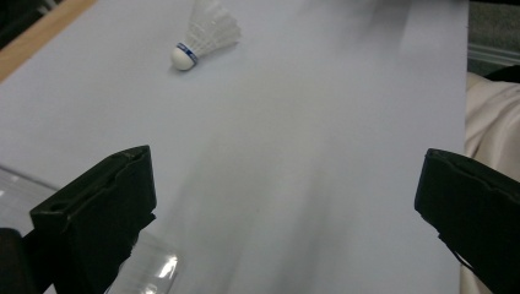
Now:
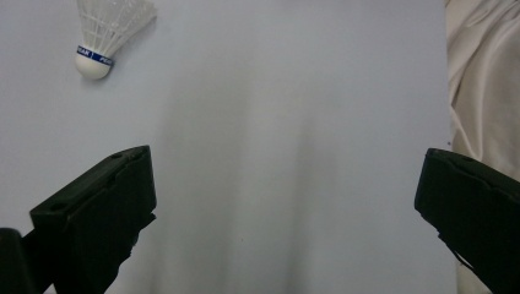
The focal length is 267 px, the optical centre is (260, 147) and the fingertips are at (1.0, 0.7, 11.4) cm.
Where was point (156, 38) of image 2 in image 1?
[233, 55]
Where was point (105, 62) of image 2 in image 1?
[192, 58]
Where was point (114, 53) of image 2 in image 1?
[200, 56]
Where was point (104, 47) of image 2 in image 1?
[197, 47]
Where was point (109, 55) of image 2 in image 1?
[197, 55]
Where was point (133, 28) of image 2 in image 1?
[221, 42]
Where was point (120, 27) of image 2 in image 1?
[213, 38]
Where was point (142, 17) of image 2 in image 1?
[231, 36]
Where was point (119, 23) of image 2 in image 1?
[213, 35]
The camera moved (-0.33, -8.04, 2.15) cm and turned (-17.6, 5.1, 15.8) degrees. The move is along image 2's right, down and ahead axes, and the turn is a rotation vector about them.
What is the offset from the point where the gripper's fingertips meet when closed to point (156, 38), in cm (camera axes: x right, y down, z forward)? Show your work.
Same point in image 1: (233, 55)
Lens distortion: small
Without the rotation = (233, 55) rotated by (17.6, -5.1, -15.8) degrees = (160, -36)
Disparity in y = -36 - 38 = -74 px
Pixels from centre = -36 - 147 = -183 px
Depth = (focal length × move down - pixels from centre × move ahead) / disparity = (267 × (-8.04) - (-183) × 2.15) / (-74) = (-2146.68 - (-393.45)) / (-74) = -1753.23 / (-74) = 23.7 cm
Right of the camera = (x - centre x) × depth / focal length = (156 - 260) × 23.7 / 267 = -9.2 cm
Down from the camera = (y - centre y) × depth / focal length = (38 - 147) × 23.7 / 267 = -9.7 cm
Offset = (right, down, depth) - fingertips = (-9.2, -9.7, 23.7) - (1.0, 0.7, 11.4) = (-10.2, -10.4, 12.3) cm
Is that point where the fingertips would close? no
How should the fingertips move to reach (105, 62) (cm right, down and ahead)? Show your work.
Same point in image 1: (192, 58)
Lens distortion: small
Without the rotation = (192, 58) rotated by (17.6, -5.1, -15.8) degrees = (114, -19)
Disparity in y = -19 - 62 = -81 px
Pixels from centre = -19 - 147 = -166 px
Depth = (focal length × move down - pixels from centre × move ahead) / disparity = (267 × (-8.04) - (-166) × 2.15) / (-81) = (-2146.68 - (-356.9)) / (-81) = -1789.78 / (-81) = 22.1 cm
Right of the camera = (x - centre x) × depth / focal length = (105 - 260) × 22.1 / 267 = -12.8 cm
Down from the camera = (y - centre y) × depth / focal length = (62 - 147) × 22.1 / 267 = -7.0 cm
Offset = (right, down, depth) - fingertips = (-12.8, -7.0, 22.1) - (1.0, 0.7, 11.4) = (-13.8, -7.7, 10.7) cm
Is that point where the fingertips would close? no
